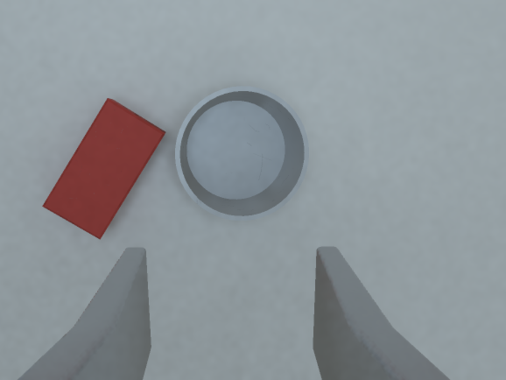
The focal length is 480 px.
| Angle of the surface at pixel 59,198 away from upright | 90 deg |
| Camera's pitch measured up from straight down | 13 deg |
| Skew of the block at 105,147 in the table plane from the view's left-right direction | 57 deg |
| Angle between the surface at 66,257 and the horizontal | 0 deg |
